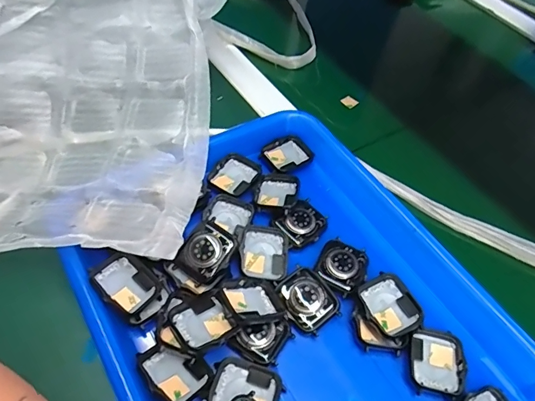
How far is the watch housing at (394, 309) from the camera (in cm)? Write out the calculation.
Edges: (369, 280), (408, 333)
Actual span ≈ 4.8 cm
Span in the image = √((408 - 369)² + (333 - 280)²) = 66 px
Focal length ≈ 430 px
Distance from the camera = focal length · actual span / span in the image = 430 · 4.8 / 66 = 31.3 cm
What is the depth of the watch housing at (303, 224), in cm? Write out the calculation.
Edges: (287, 207), (315, 240)
Actual span ≈ 3.6 cm
Span in the image = √((315 - 287)² + (240 - 207)²) = 43 px
Distance from the camera = focal length · actual span / span in the image = 430 · 3.6 / 43 = 36.0 cm
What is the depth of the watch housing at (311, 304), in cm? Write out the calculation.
Edges: (286, 277), (327, 321)
Actual span ≈ 4.4 cm
Span in the image = √((327 - 286)² + (321 - 277)²) = 60 px
Distance from the camera = focal length · actual span / span in the image = 430 · 4.4 / 60 = 31.5 cm
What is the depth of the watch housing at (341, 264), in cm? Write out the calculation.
Edges: (318, 256), (365, 278)
Actual span ≈ 4.0 cm
Span in the image = √((365 - 318)² + (278 - 256)²) = 52 px
Distance from the camera = focal length · actual span / span in the image = 430 · 4.0 / 52 = 33.1 cm
